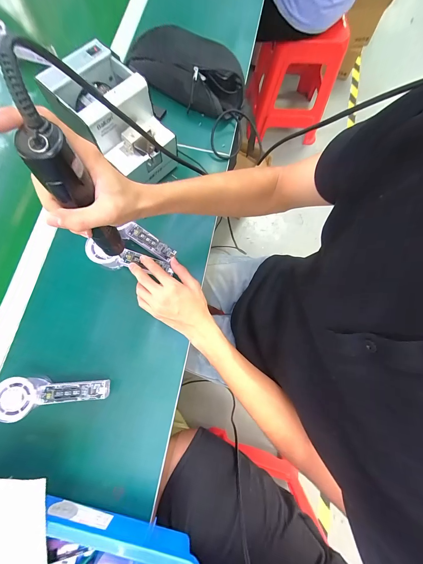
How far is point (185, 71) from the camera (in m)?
0.495
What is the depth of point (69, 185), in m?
0.251
